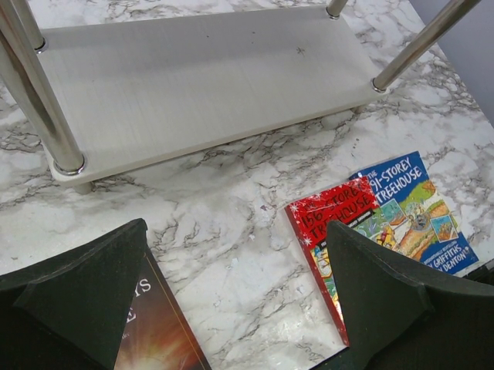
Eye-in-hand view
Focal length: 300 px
Prompt: If the arm must approach the blue book at (428, 235) from the side without crossing over the red book at (350, 203) in the image, should it come from the left or right?
Response: Right

Prompt: Scanning this image right to left, as in Arabic, would you reach the red book at (350, 203) before or after the centre?
Response: Before

Prompt: Suppose someone mistakenly exchanged the positions of the blue book at (428, 235) and the Dahl book at (158, 339). Would the Dahl book at (158, 339) end up on the right or left of the blue book at (428, 235) from this camera's view?
Response: Right

Prompt: Plotting raw top-origin pixel (x, y) centers on a standard y-up chart, which point sits nearer the chart's bottom, the blue book at (428, 235) or the Dahl book at (158, 339)?
Response: The blue book

Prompt: Trimming the image upward from its lower edge, which of the blue book at (428, 235) or the Dahl book at (158, 339) is the last to be trimmed off?
Response: The blue book

Prompt: If the robot shifts sideways to the camera's right, does it go toward or away from the Dahl book at (158, 339)?
Response: Away from

